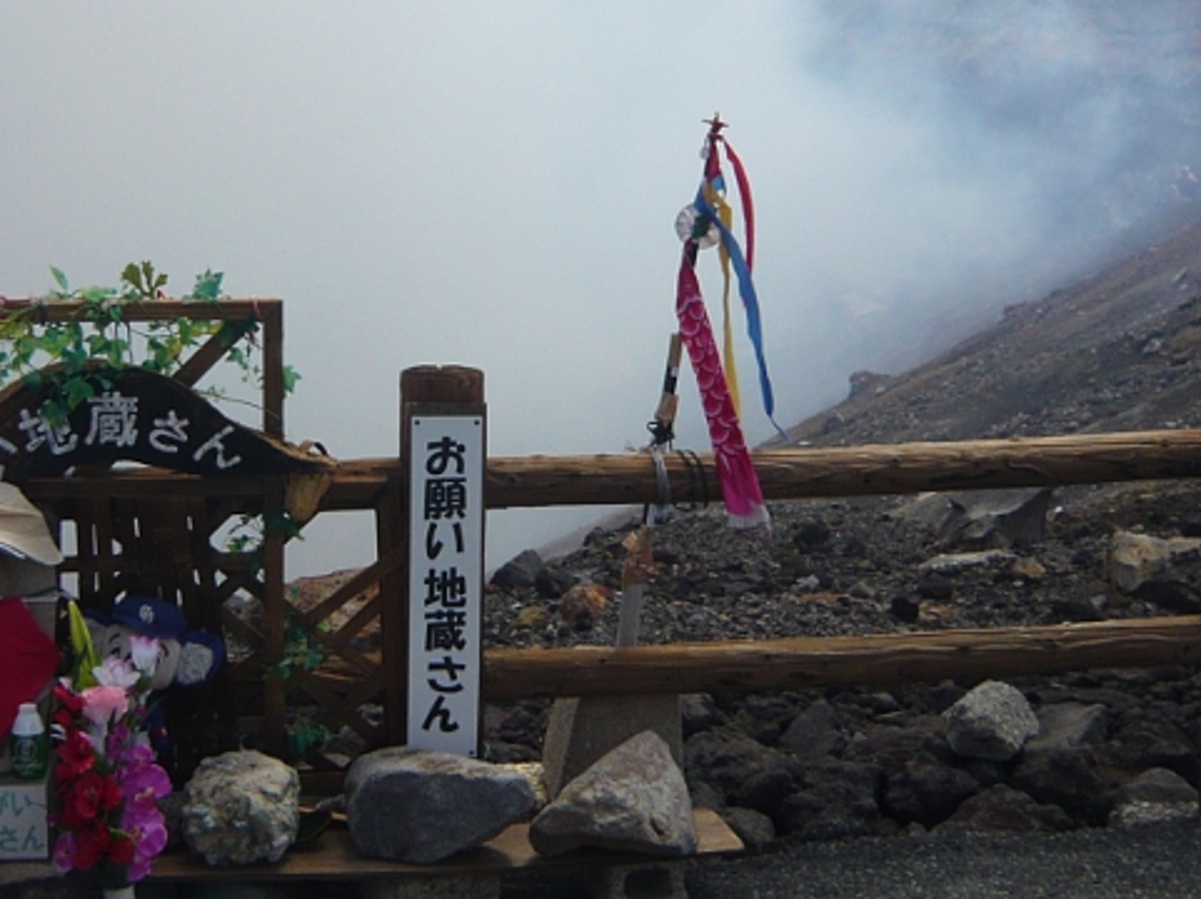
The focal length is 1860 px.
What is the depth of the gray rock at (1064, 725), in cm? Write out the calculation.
Endpoints: (1038, 725), (1109, 724)
Physical span ≈ 19.0 cm
Span in pixels = √((1109 − 1038)² + (725 − 724)²) = 71 px
Distance from the camera = focal length × physical span ÷ span in pixels = 1860 × 19.0 ÷ 71 = 497.7 cm
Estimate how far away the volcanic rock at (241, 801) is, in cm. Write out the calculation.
Endpoints: (181, 808), (298, 808)
Physical span ≈ 23.7 cm
Span in pixels = 298 − 181 = 117 px
Distance from the camera = focal length × physical span ÷ span in pixels = 1860 × 23.7 ÷ 117 = 376.8 cm
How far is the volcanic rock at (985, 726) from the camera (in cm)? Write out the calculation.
Endpoints: (944, 721), (1038, 721)
Physical span ≈ 24.2 cm
Span in pixels = 1038 − 944 = 94 px
Distance from the camera = focal length × physical span ÷ span in pixels = 1860 × 24.2 ÷ 94 = 478.9 cm
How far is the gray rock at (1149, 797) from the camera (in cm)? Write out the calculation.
Endpoints: (1110, 813), (1199, 800)
Physical span ≈ 21.7 cm
Span in pixels = √((1199 − 1110)² + (813 − 800)²) = 90 px
Distance from the camera = focal length × physical span ÷ span in pixels = 1860 × 21.7 ÷ 90 = 448.5 cm
